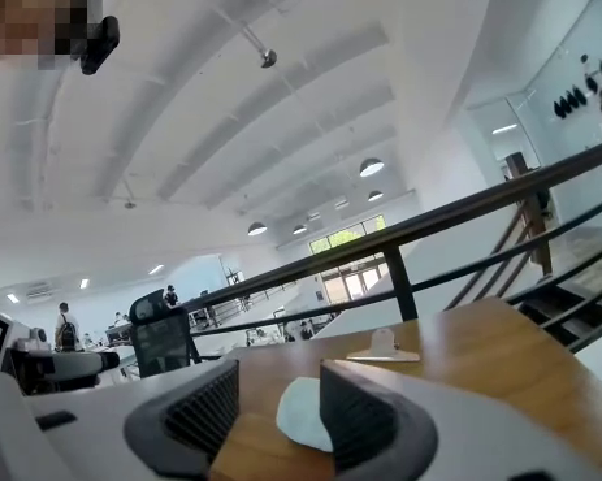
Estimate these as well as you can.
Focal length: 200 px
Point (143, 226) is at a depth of 12.3 feet.
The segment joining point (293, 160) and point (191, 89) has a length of 9.9 feet.
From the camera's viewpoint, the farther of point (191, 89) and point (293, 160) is point (293, 160).
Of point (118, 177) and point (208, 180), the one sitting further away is point (208, 180).
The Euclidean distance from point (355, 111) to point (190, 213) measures 15.7 feet.
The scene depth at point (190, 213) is 16.0 feet.
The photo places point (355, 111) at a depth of 12.5 feet.
